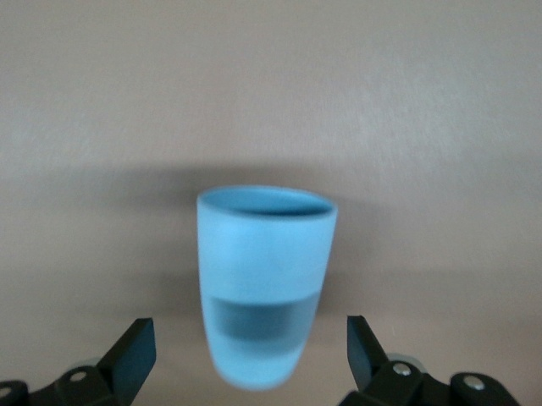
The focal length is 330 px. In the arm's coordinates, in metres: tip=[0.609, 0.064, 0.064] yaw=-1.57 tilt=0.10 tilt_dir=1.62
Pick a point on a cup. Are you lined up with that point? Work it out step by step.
Cup: pixel (267, 254)
Spot straight below the gripper: (252, 319)
Offset right in the picture ≈ 0.009 m
Offset up in the picture ≈ 0.036 m
Picture right, in the arm's axes = (cos(yaw), sin(yaw)) = (cos(-1.57), sin(-1.57)) = (0.001, -1.000)
Picture up, in the arm's axes = (-sin(yaw), cos(yaw)) = (1.000, 0.001)
Move = offset right × picture right + offset up × picture up = 0.009 × (0.001, -1.000) + 0.036 × (1.000, 0.001) = (0.036, -0.009) m
Goal = tip + move = (0.609, 0.064) + (0.036, -0.009) = (0.645, 0.055) m
Distance to move = √(0.036² + (-0.009)²) = 0.037 m
Lined up (within 0.02 m)? 0.037 ≥ 0.02, so no
